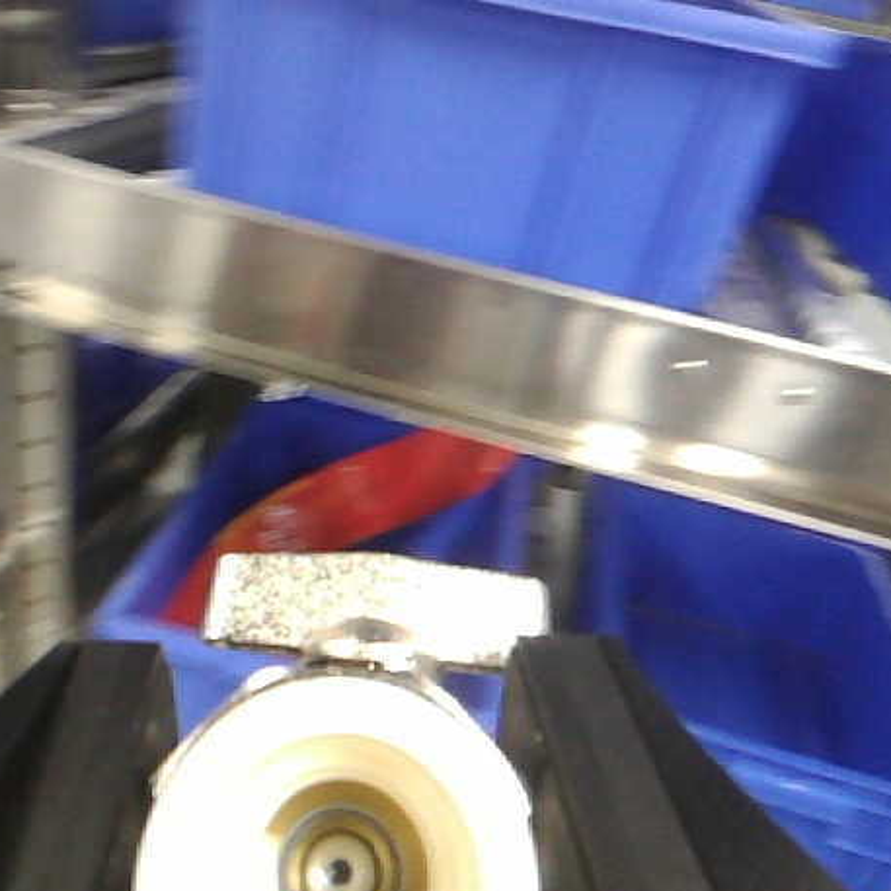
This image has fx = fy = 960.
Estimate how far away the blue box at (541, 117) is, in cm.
51.9
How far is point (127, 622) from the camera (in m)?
0.826
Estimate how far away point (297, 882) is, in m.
0.105
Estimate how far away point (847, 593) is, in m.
1.060
